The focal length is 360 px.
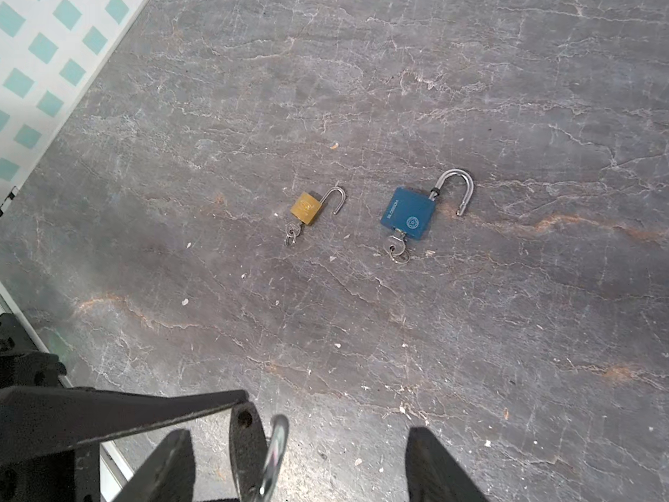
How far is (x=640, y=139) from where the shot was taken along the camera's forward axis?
0.32 m

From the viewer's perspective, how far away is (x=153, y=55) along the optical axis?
484mm

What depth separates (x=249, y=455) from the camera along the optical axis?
124mm

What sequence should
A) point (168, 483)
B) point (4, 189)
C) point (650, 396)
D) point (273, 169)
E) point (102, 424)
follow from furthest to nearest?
point (4, 189) > point (273, 169) > point (650, 396) > point (102, 424) > point (168, 483)

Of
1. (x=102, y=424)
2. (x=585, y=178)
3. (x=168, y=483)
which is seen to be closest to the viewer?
(x=168, y=483)

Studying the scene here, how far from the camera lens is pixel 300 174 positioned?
1.257ft

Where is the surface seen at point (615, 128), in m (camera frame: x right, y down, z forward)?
(0.229, -0.095, 0.323)

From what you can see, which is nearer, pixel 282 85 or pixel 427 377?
pixel 427 377

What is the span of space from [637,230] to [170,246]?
1.414ft

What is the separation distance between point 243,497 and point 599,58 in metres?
0.41

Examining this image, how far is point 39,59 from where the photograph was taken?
19.66 inches

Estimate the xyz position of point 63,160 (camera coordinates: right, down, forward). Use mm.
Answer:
(-385, -121, 479)

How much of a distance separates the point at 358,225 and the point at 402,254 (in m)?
0.05

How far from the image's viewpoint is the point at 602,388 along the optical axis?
0.930 feet

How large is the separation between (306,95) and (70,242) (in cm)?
34.7

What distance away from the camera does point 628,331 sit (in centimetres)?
28.8

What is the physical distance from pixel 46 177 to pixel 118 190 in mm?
141

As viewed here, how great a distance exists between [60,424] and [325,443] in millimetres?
244

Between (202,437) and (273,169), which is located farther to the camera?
(273,169)

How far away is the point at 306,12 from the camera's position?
434 millimetres

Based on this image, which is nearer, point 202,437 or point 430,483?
point 430,483

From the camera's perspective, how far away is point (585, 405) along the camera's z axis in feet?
0.93

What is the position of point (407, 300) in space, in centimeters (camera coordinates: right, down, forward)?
(6.3, 4.1, 32.8)
